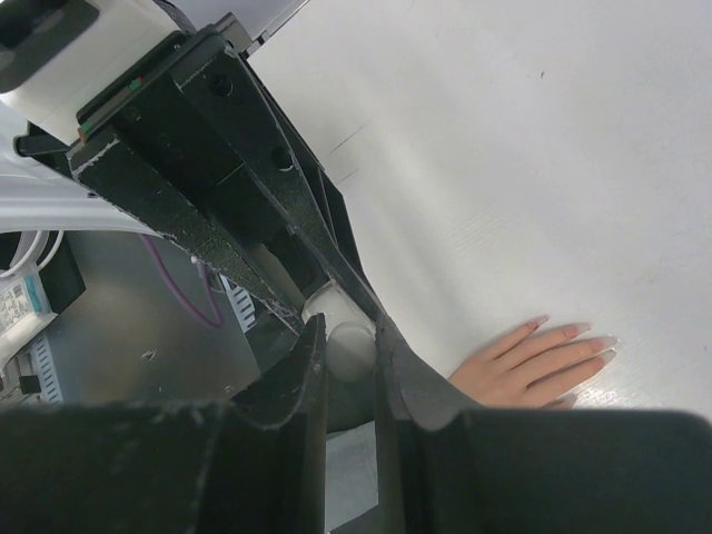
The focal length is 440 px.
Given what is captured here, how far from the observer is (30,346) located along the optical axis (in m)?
0.687

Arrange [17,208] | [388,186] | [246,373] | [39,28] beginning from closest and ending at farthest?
[39,28], [17,208], [388,186], [246,373]

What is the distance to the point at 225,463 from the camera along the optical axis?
38 millimetres

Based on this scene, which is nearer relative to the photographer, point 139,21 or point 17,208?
point 139,21

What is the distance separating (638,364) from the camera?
369 millimetres

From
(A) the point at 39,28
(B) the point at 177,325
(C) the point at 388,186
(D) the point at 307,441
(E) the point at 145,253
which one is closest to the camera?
(D) the point at 307,441

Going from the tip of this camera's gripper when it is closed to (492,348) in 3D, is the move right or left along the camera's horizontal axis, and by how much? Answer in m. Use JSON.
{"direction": "right", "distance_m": 0.126}

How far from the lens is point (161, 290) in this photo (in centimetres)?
59.3

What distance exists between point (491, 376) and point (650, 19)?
1.196 ft

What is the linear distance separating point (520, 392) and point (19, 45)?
0.386 metres

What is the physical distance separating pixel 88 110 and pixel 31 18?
2.9 cm

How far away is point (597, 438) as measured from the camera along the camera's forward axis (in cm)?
3.3

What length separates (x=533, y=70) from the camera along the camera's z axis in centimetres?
44.0

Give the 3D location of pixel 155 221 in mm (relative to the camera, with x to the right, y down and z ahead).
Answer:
(-74, -18, 158)

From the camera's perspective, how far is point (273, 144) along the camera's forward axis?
15.9 centimetres

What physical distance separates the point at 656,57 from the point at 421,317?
1.073 feet

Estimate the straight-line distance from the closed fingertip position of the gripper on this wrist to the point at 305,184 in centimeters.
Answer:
5.8

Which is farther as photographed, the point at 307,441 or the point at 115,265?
the point at 115,265

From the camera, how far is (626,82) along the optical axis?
403 millimetres

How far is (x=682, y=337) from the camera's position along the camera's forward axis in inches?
14.15

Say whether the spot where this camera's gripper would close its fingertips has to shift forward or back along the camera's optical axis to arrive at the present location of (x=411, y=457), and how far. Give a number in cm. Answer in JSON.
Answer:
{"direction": "back", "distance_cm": 10.1}

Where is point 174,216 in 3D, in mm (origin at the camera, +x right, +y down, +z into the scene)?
(-68, -21, 160)

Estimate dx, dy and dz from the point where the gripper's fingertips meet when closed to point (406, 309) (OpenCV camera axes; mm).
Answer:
(53, 22, 308)

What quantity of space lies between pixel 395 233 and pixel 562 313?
185 mm

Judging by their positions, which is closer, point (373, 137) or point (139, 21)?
point (139, 21)

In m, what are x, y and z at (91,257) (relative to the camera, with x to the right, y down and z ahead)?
(-0.405, -0.023, 0.657)
